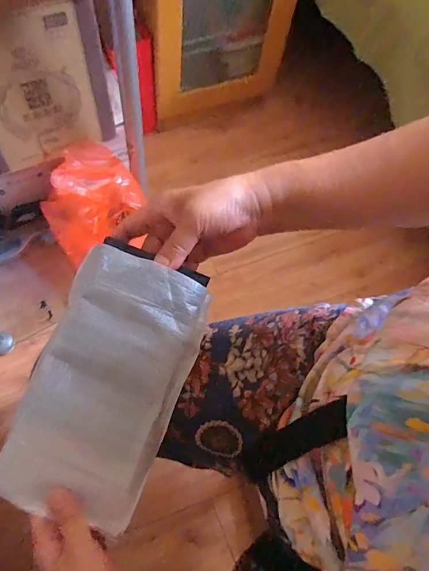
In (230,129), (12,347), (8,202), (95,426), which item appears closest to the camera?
(95,426)

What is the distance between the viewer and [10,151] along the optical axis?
0.802 meters

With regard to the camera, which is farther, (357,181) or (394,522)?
(357,181)

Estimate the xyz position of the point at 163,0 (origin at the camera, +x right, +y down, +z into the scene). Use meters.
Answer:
(-0.131, -0.625, 0.983)

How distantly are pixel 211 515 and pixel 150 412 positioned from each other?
1.765ft

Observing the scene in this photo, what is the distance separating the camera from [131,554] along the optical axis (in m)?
0.611

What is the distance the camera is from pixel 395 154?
14.49 inches

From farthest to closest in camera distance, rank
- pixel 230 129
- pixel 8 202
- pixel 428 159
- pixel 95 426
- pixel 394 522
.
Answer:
pixel 230 129 > pixel 8 202 > pixel 428 159 > pixel 95 426 > pixel 394 522

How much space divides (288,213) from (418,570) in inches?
11.16

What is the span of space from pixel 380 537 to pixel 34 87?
85.8 centimetres

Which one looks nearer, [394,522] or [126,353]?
[394,522]

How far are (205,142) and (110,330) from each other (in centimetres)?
106.1

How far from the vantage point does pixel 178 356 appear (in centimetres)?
33.1

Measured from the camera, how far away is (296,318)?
1.393ft

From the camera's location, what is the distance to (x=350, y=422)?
26.7 cm

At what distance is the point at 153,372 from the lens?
32.3 centimetres

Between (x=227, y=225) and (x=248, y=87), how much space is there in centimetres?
97.0

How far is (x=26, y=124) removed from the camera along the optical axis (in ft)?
2.549

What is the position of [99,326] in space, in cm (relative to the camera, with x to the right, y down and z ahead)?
(-10.2, 3.8, 31.9)

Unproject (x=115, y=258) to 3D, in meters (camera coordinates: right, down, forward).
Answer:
(-0.090, -0.021, 0.336)

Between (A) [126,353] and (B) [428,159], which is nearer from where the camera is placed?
(A) [126,353]

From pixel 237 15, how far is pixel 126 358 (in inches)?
39.88

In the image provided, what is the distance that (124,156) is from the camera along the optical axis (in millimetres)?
961
